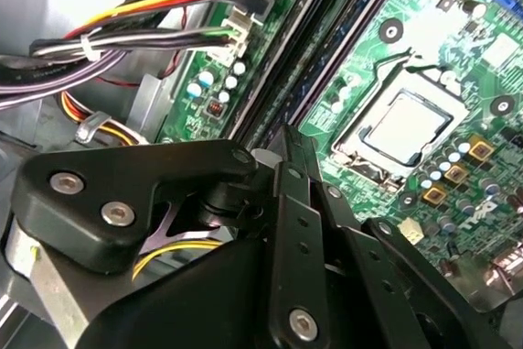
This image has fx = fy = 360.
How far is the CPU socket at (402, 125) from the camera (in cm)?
20.2
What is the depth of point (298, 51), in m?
0.180
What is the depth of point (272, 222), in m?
0.093
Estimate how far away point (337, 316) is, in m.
0.080
